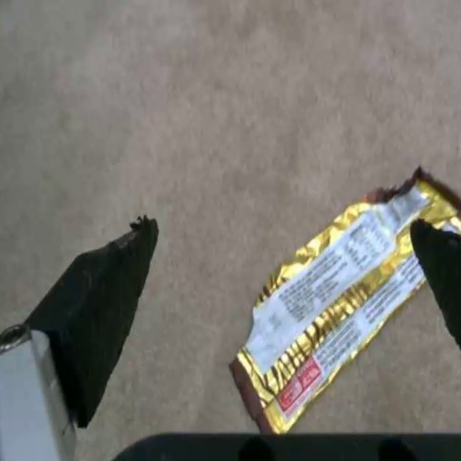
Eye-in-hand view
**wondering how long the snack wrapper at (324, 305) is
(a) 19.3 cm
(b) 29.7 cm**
a

